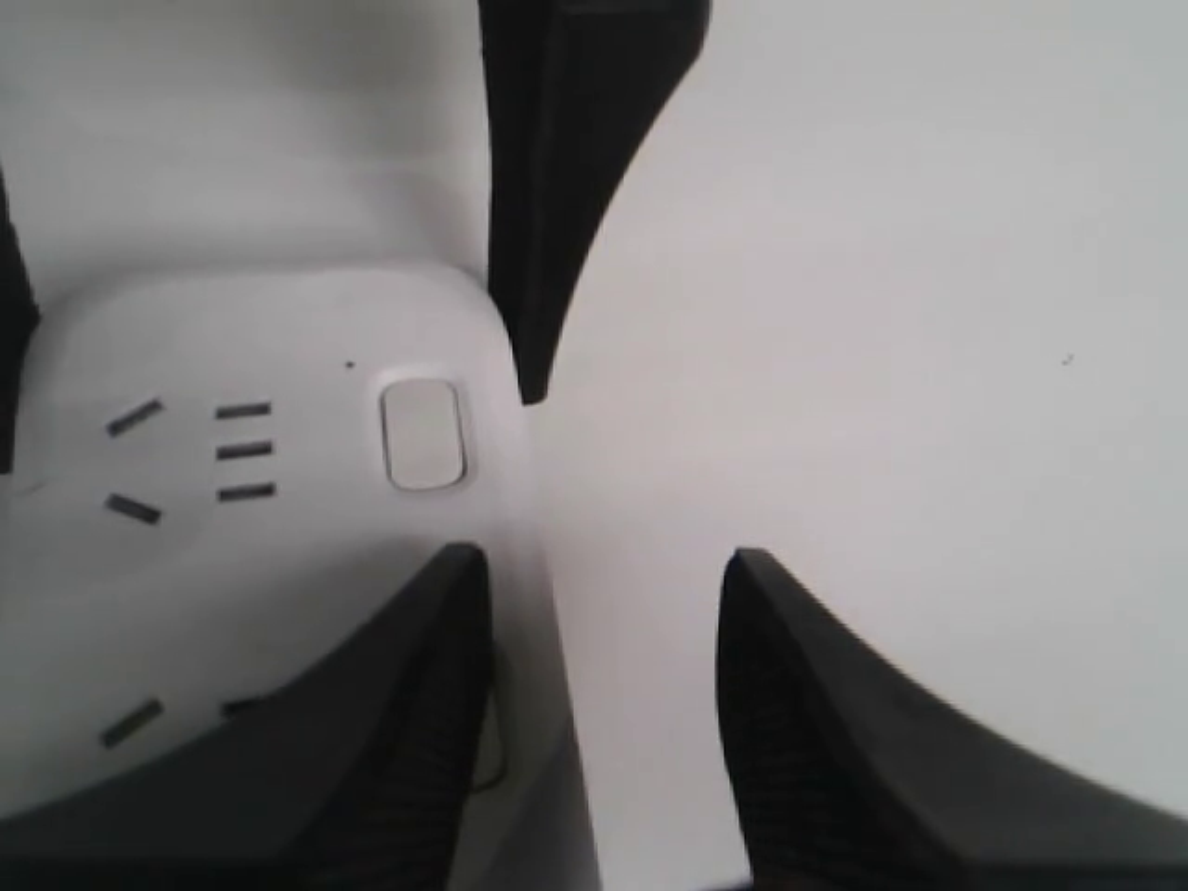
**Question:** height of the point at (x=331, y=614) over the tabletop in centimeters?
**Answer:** Its height is 2.9 cm.

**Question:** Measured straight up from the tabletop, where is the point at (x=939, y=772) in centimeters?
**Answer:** It's 8.9 cm up.

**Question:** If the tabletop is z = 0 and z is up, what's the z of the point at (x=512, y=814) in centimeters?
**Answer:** It's 2.8 cm up.

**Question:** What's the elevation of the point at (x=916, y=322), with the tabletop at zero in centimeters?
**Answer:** Its height is 0.0 cm.

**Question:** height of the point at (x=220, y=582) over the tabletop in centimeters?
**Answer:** Its height is 2.9 cm.

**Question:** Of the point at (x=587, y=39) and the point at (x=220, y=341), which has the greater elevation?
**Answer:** It's the point at (x=587, y=39).

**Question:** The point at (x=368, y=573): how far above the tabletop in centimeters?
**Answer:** It's 2.9 cm up.

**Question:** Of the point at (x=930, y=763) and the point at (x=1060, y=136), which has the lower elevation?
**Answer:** The point at (x=1060, y=136) is lower.

